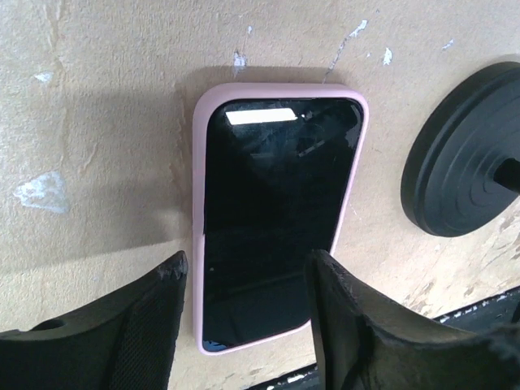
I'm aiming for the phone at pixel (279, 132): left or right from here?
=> The answer is right.
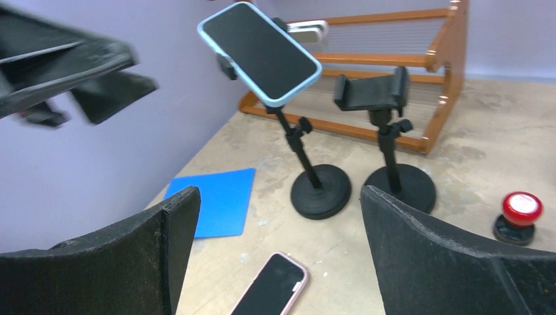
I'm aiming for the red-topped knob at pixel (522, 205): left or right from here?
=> The answer is right.
